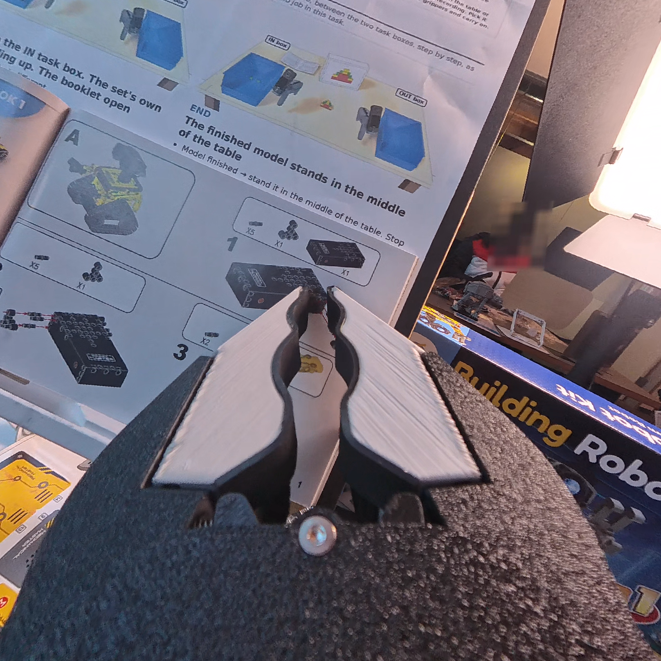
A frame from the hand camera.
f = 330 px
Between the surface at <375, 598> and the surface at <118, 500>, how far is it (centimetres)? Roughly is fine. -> I get 5 cm.
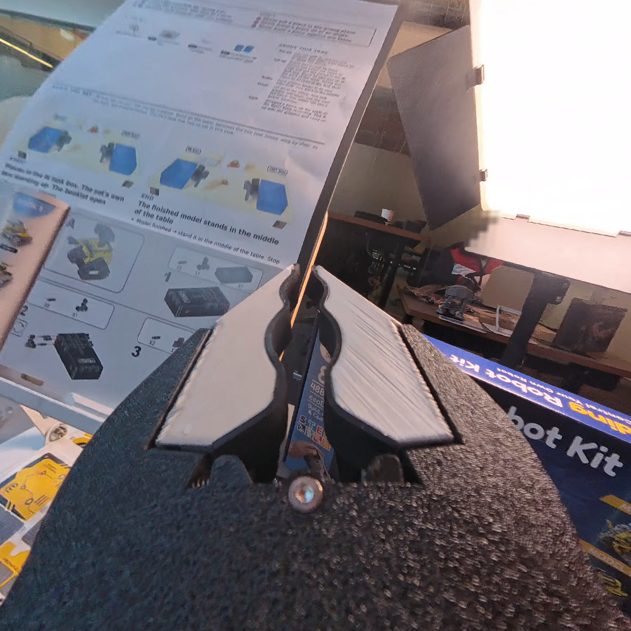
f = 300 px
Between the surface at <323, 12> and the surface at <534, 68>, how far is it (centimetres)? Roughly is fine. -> I get 21 cm.
